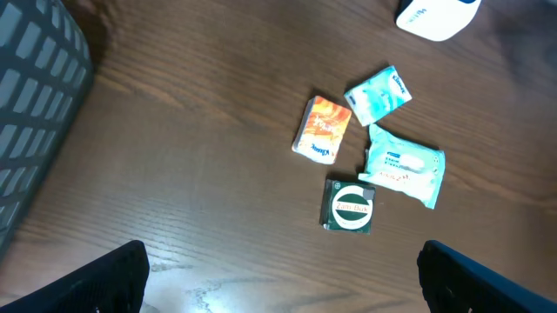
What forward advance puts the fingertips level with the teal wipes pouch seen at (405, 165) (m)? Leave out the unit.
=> 0.256
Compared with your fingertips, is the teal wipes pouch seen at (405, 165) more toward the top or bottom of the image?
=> Top
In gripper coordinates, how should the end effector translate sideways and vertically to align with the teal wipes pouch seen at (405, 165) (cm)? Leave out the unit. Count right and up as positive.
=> [16.3, -10.0]
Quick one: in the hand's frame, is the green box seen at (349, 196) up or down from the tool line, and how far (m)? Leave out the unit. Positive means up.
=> -0.131
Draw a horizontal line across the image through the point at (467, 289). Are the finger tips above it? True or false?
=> True
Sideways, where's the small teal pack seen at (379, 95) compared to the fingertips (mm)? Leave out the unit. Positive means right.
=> 129
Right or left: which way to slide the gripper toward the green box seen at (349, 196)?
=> right
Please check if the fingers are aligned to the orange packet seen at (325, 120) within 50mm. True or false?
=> False
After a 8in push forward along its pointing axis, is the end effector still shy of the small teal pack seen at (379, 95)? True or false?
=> True
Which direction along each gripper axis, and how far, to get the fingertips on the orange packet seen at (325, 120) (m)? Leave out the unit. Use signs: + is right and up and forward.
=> [0.056, -0.041, 0.265]
